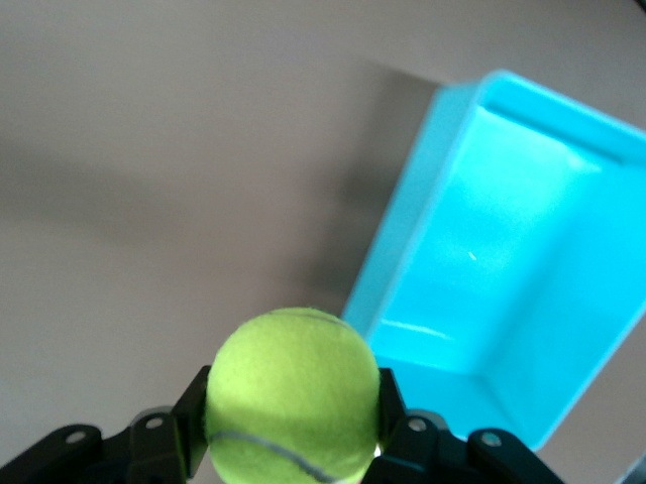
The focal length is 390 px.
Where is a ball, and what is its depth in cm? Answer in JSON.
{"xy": [293, 388], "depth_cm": 12.2}
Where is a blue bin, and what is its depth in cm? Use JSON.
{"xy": [506, 261], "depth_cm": 44.2}
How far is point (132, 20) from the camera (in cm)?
30.7
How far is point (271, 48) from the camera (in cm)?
32.7
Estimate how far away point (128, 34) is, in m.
0.31
